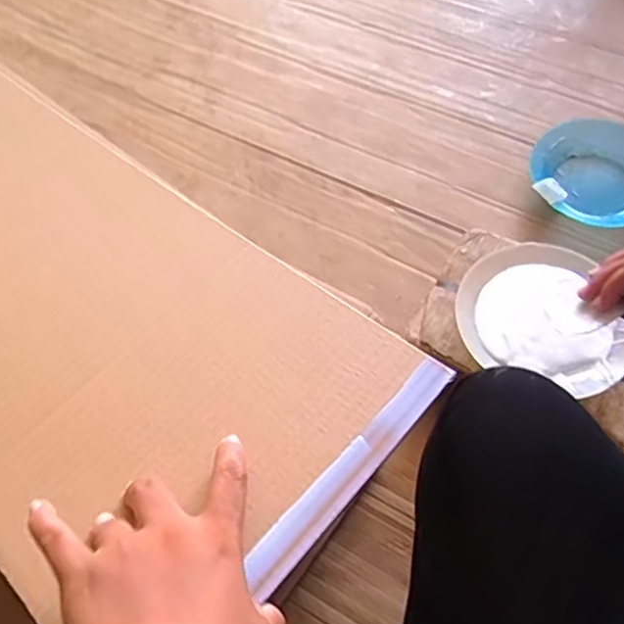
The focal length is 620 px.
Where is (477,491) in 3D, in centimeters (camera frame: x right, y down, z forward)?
(14.3, 15.4, 53.2)

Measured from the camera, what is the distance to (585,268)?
0.784 m

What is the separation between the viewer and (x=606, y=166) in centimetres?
98.9

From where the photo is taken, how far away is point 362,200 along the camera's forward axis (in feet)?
3.276

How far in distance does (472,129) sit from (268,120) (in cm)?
35.6

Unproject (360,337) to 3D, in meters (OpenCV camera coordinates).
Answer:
(0.033, 0.017, 0.423)

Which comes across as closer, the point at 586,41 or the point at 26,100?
the point at 26,100

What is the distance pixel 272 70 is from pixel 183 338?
852mm

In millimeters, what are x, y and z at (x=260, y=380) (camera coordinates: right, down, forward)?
(-34, 46, 418)

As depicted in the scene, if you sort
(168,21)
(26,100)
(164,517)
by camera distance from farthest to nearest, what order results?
1. (168,21)
2. (26,100)
3. (164,517)

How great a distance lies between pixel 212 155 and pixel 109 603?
2.913ft

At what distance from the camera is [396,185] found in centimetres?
100.9

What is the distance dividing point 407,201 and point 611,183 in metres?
0.329

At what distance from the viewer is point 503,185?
0.985 meters

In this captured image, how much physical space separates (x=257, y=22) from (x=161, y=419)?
104.4 centimetres

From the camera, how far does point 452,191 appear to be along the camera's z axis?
0.996m

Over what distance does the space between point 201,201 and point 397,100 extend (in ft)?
1.300

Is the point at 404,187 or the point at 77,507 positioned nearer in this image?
the point at 77,507

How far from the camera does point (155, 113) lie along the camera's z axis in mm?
1124

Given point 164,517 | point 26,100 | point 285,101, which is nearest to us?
point 164,517

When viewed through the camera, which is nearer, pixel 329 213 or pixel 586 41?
pixel 329 213

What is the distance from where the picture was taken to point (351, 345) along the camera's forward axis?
42.2 cm

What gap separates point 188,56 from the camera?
1181 mm
